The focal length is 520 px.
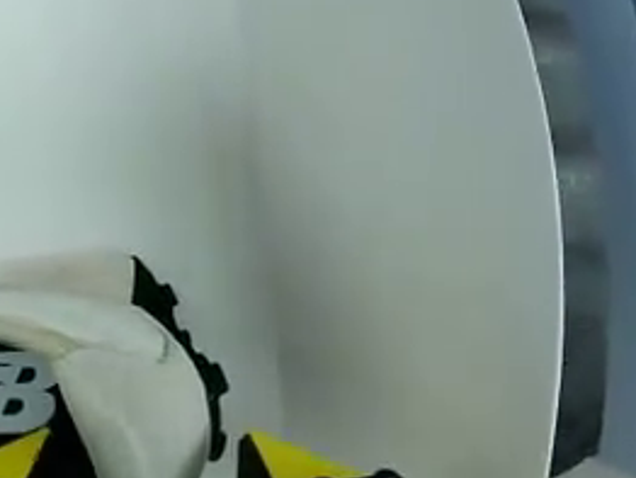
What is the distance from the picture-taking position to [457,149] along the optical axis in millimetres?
99

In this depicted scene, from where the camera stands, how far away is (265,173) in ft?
0.669

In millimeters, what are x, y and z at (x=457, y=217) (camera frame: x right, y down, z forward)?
(29, -4, 102)

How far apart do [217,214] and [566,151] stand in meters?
0.224

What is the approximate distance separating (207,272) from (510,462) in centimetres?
13.8

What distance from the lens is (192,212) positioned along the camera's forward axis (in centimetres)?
19.4

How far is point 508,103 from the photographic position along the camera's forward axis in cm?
8.5

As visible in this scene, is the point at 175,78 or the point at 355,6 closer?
the point at 355,6

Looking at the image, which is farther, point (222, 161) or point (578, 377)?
point (578, 377)

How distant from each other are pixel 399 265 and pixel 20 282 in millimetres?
136

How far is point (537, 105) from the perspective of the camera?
79 millimetres

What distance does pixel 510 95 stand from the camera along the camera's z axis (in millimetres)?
84

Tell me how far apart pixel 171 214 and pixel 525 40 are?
0.486 ft

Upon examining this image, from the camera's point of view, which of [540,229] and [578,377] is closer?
[540,229]

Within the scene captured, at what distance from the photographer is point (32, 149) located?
0.170 m

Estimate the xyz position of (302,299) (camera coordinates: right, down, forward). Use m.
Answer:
(-0.005, 0.021, 0.183)

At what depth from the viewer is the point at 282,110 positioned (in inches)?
7.12

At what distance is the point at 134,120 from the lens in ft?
0.611

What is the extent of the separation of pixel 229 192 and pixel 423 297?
10.8 cm

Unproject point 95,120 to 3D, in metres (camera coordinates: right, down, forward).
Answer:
(-0.084, -0.047, 0.180)

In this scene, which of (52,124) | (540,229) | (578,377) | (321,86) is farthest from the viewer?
(578,377)

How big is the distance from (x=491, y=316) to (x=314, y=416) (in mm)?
100

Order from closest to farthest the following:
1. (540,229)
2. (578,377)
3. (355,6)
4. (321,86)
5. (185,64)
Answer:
1. (540,229)
2. (355,6)
3. (321,86)
4. (185,64)
5. (578,377)
